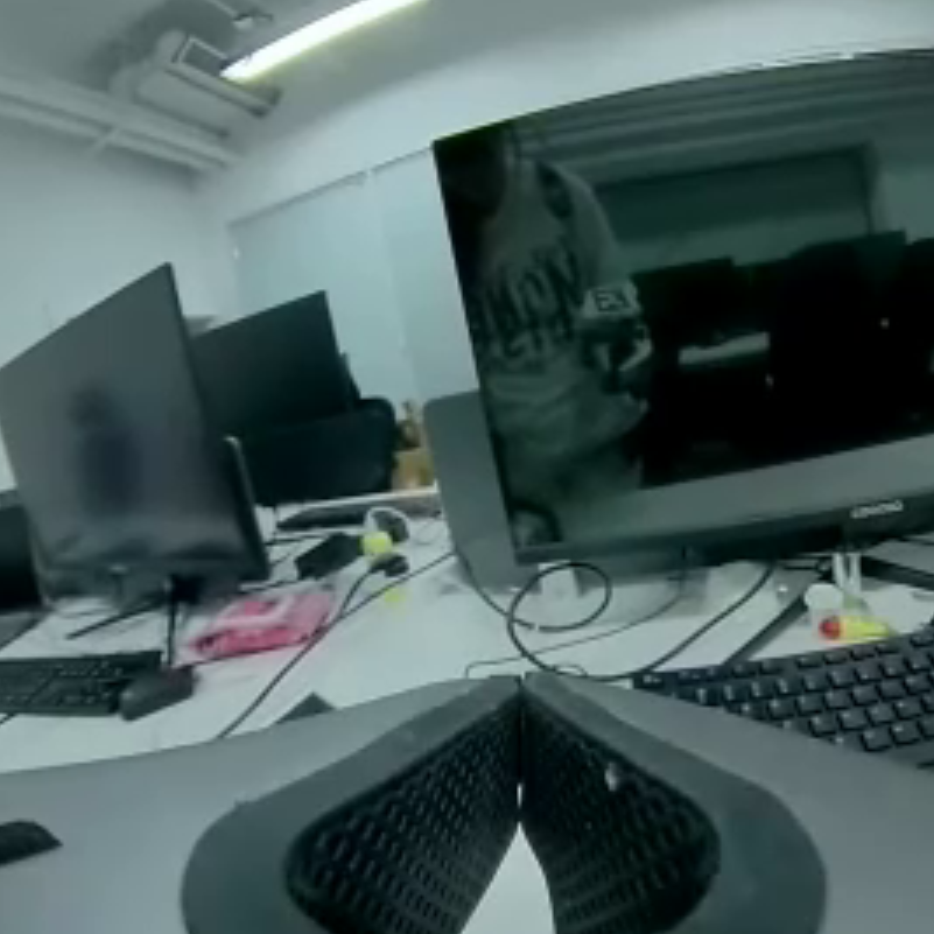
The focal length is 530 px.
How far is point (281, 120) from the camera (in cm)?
331.1
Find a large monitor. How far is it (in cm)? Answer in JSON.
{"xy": [820, 299], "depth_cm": 35.9}
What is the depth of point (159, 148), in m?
2.97
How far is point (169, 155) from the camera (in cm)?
306.8
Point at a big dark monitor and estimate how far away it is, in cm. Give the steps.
Pixel: (274, 372)
Edge pixels: (257, 317), (287, 425)
Size in pixels = sqrt((287 - 257)^2 + (425 - 317)^2) = 112 px
Real size: about 21.5 cm
Depth = focal length * real size / size in pixels = 530 * 21.5 / 112 = 101.7 cm
